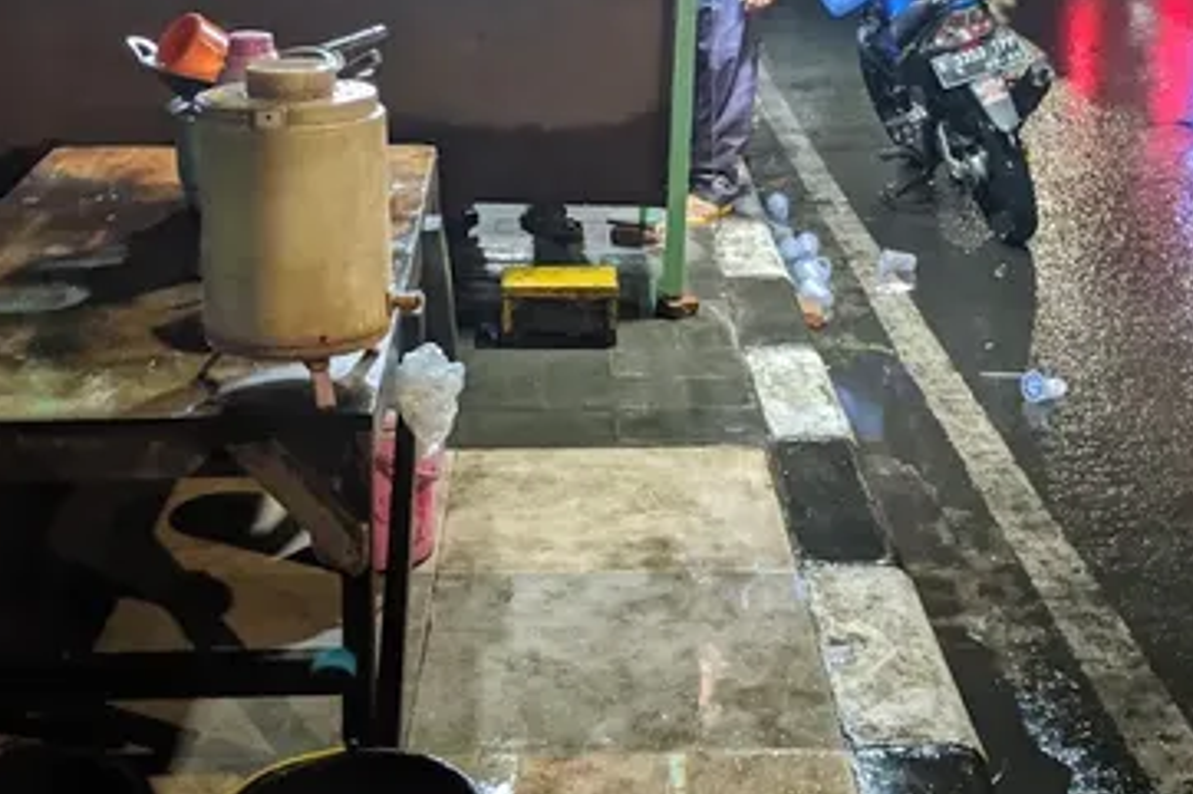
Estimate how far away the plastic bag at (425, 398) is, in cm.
434.4
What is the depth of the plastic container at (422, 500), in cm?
478.5
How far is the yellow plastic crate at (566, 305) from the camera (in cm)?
648.4
